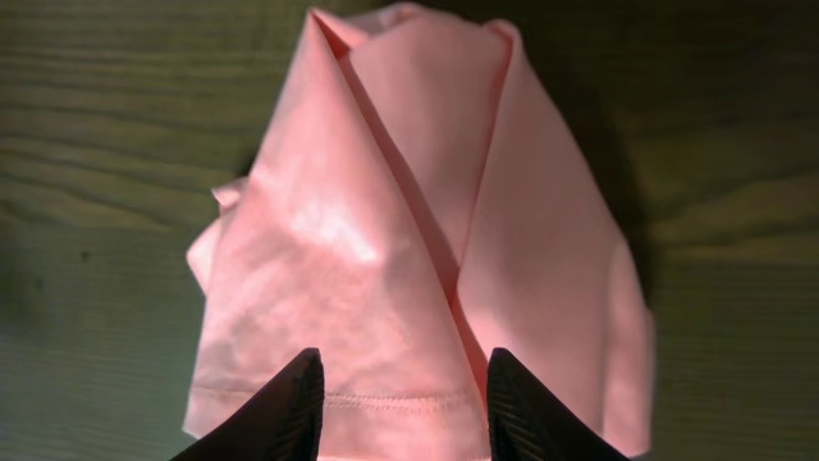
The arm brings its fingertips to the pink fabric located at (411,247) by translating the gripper 0.2 cm right, 0.8 cm up and 5.1 cm forward.
